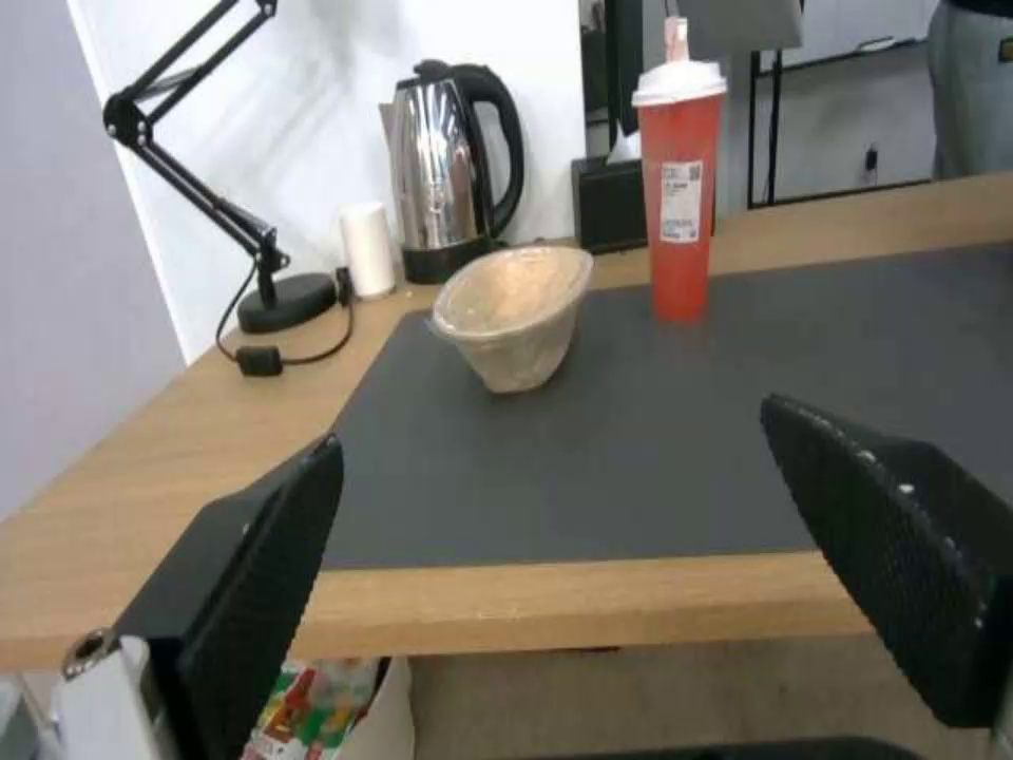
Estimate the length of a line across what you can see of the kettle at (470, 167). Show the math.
Physical size ≈ 20.3 cm
Edge pixels: (391, 175), (524, 163)
Apparent size = √((524 − 391)² + (175 − 163)²) = 134 px
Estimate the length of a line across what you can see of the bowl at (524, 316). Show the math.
Physical size ≈ 13.4 cm
Edge pixels: (442, 290), (572, 332)
Apparent size = √((572 − 442)² + (332 − 290)²) = 137 px
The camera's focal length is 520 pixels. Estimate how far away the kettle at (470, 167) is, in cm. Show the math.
Distance = focal length × physical size ÷ apparent size = 520 × 20.3 ÷ 134 = 78.8 cm
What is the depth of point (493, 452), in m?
0.41
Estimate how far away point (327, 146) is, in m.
0.90
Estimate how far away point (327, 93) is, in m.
0.87
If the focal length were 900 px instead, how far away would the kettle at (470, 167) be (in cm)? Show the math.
Distance = focal length × physical size ÷ apparent size = 900 × 20.3 ÷ 134 = 136.3 cm
